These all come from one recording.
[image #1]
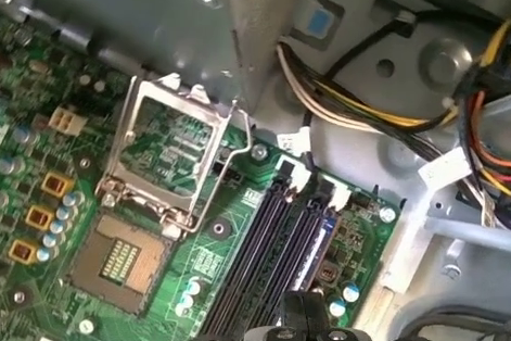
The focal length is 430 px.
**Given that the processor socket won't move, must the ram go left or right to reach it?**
left

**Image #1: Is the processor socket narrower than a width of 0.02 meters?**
no

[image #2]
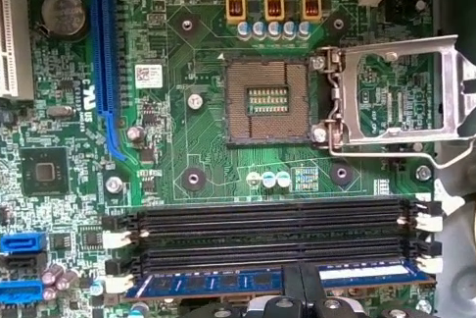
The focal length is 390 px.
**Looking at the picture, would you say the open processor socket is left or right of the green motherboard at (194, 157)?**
right

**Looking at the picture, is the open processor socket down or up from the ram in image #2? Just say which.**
up

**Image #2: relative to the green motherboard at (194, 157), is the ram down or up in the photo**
down

